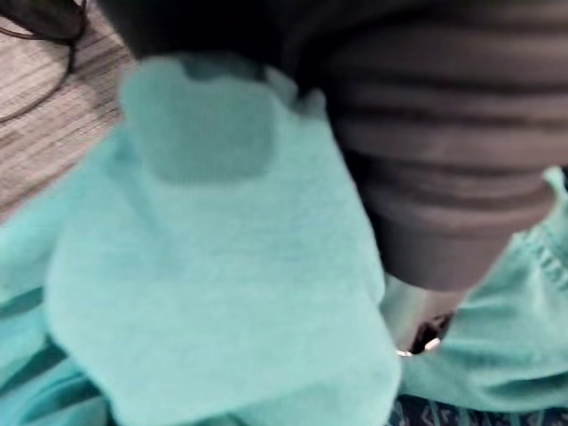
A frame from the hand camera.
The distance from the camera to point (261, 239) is 55 millimeters.
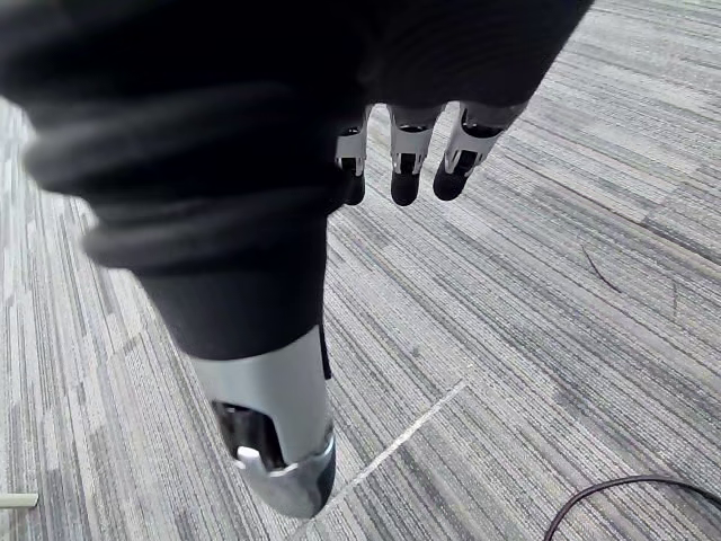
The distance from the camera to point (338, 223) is 644 millimeters.
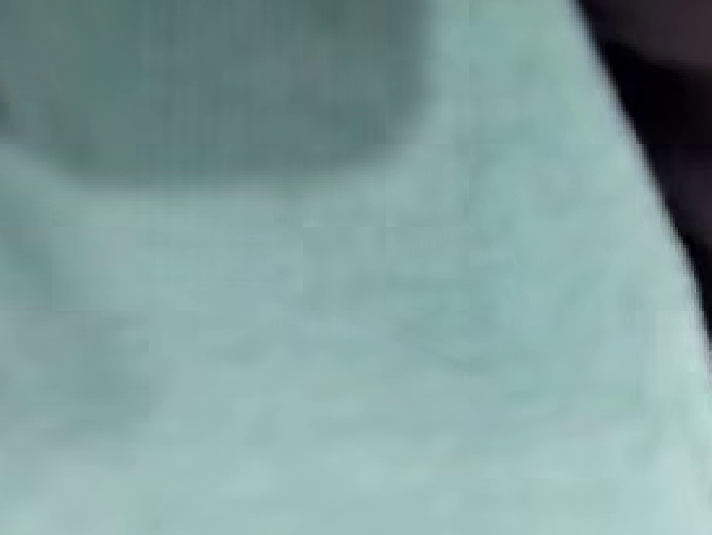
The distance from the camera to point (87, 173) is 59 millimeters.
